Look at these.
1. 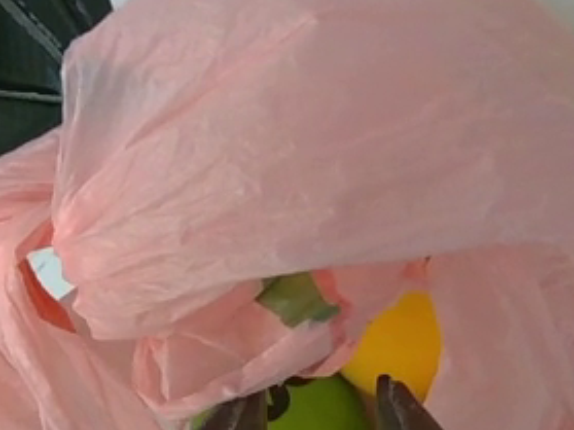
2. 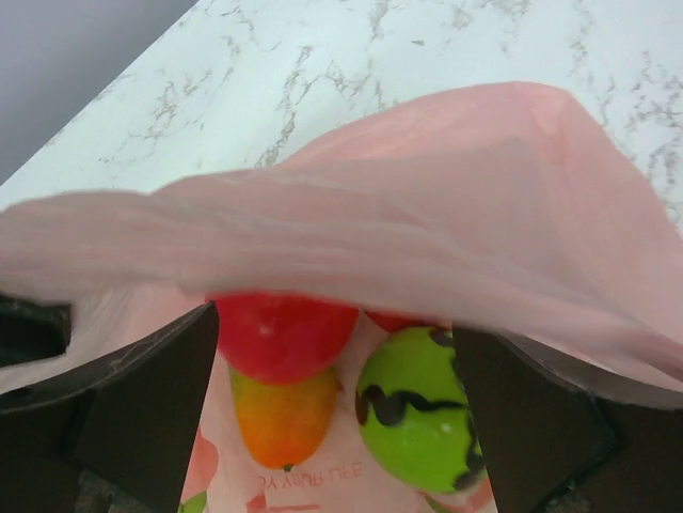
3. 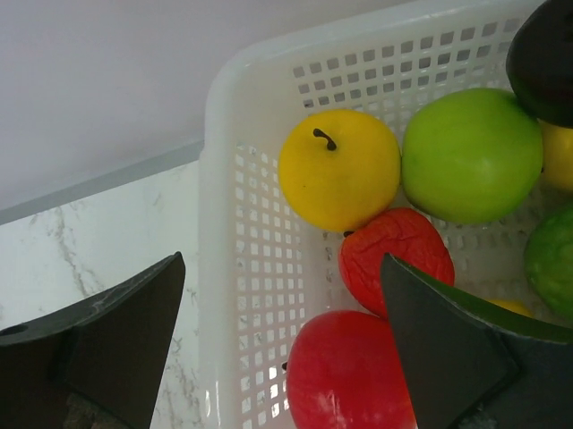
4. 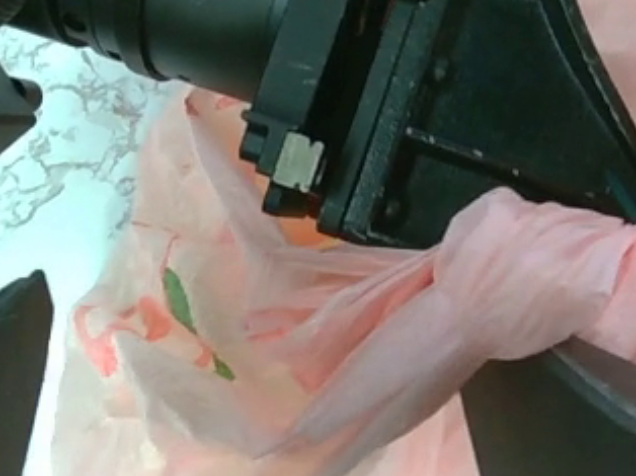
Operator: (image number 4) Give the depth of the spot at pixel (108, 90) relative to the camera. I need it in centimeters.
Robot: 37 centimetres.
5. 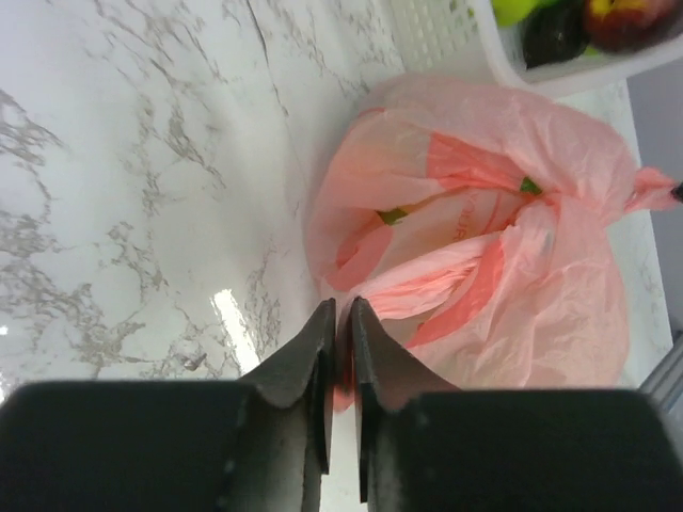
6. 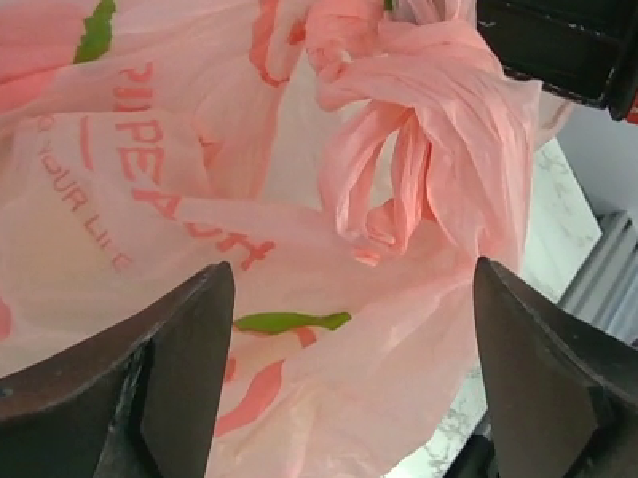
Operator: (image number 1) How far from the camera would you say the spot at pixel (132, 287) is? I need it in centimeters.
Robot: 12 centimetres.
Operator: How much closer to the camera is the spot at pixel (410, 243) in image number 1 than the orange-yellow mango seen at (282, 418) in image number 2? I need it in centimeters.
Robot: 10 centimetres.
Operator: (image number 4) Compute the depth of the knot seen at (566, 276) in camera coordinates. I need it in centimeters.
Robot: 12 centimetres.
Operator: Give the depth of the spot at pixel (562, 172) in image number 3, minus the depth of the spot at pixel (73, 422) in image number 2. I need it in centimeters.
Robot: 13 centimetres.
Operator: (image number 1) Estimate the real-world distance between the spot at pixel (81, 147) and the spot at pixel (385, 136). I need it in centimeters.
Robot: 5 centimetres.
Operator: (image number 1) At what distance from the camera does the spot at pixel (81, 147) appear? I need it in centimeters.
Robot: 13 centimetres.
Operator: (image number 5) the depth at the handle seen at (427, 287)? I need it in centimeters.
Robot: 19 centimetres.
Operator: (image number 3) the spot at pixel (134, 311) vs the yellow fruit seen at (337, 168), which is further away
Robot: The yellow fruit seen at (337, 168).
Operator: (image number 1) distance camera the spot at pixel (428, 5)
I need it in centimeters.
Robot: 13 centimetres.
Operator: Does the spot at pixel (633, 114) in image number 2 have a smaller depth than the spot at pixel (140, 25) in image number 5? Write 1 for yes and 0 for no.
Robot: 0
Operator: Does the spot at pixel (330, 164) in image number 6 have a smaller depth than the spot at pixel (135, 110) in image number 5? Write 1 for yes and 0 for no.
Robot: 1
